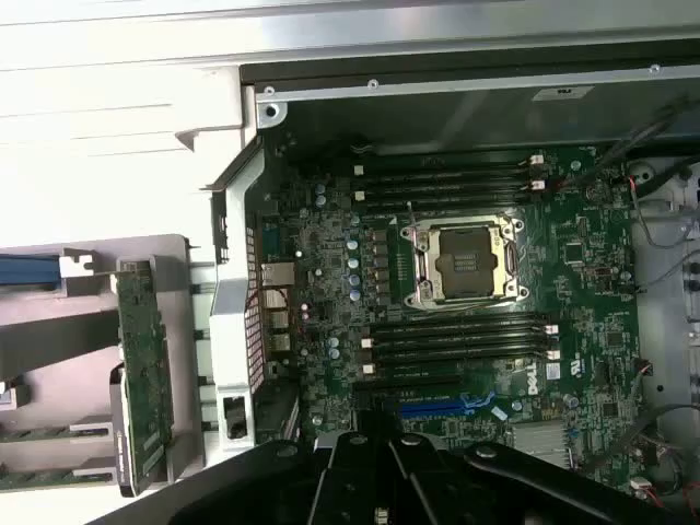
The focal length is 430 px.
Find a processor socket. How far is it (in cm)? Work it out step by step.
Location: (465, 256)
Endpoints: (414, 266), (517, 258)
Size in pixels = sqrt((517 - 414)^2 + (266 - 258)^2) = 103 px
Real size ≈ 8.5 cm
Distance from the camera = focal length * real size / size in pixels = 430 * 8.5 / 103 = 35.5 cm
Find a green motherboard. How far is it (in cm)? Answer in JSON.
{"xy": [341, 259], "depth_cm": 35.5}
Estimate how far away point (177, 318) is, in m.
0.368
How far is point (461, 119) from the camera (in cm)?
28.9
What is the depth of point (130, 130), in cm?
37.4
